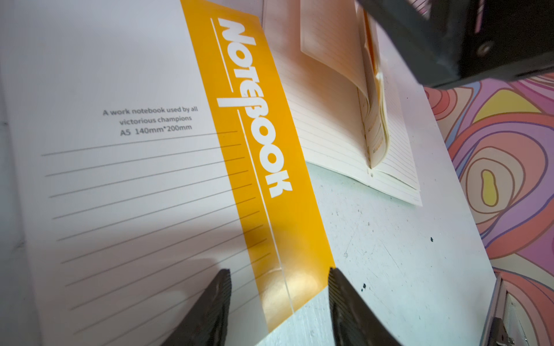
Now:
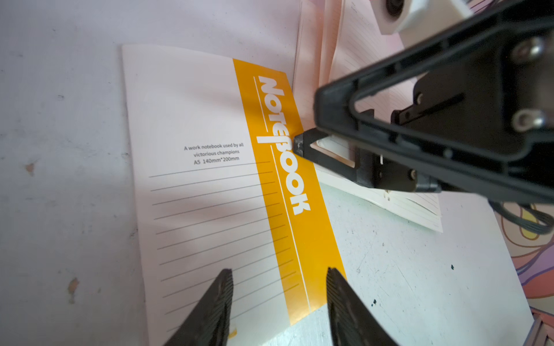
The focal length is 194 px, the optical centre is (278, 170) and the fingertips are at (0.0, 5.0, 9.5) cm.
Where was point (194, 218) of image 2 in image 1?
[124, 211]
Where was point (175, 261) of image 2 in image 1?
[95, 276]
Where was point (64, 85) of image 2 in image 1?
out of view
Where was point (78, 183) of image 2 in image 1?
out of view
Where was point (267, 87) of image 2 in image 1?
[231, 34]
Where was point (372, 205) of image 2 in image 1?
[355, 183]
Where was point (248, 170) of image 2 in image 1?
[206, 143]
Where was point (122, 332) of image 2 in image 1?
out of view
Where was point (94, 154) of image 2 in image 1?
out of view
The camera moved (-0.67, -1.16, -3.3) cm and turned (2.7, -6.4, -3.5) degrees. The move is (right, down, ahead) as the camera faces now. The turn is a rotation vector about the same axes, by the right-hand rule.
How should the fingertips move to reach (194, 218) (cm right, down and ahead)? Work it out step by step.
Same point in image 1: (124, 211)
Lens distortion: small
With the camera's turn undone = (124, 211) rotated by (-2.7, 6.4, 3.5) degrees = (153, 209)
Disparity in x = 153 - 194 = -41 px
Pixels from centre = 153 - 278 = -125 px
Depth = (focal length * move right - pixels from centre * move ahead) / disparity = (194 * (-0.67) - (-125) * (-3.3)) / (-41) = (-129.98 - 412.5) / (-41) = -542.48 / (-41) = 13.2 cm
Right of the camera ~ -5.8 cm
Down from the camera ~ 3.1 cm
Offset = (right, down, depth) - fingertips = (-5.8, 3.1, 13.2) - (0.0, 5.0, 9.5) = (-5.8, -1.9, 3.7) cm
If I closed now, would that point be between the fingertips? no
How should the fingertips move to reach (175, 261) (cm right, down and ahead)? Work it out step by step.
Same point in image 1: (95, 276)
Lens distortion: small
With the camera's turn undone = (95, 276) rotated by (-2.7, 6.4, 3.5) degrees = (123, 267)
Disparity in x = 123 - 175 = -52 px
Pixels from centre = 123 - 278 = -155 px
Depth = (focal length * move right - pixels from centre * move ahead) / disparity = (194 * (-0.67) - (-155) * (-3.3)) / (-52) = (-129.98 - 511.5) / (-52) = -641.48 / (-52) = 12.3 cm
Right of the camera ~ -6.5 cm
Down from the camera ~ 5.4 cm
Offset = (right, down, depth) - fingertips = (-6.5, 5.4, 12.3) - (0.0, 5.0, 9.5) = (-6.5, 0.4, 2.8) cm
If I closed now, would that point be between the fingertips? no
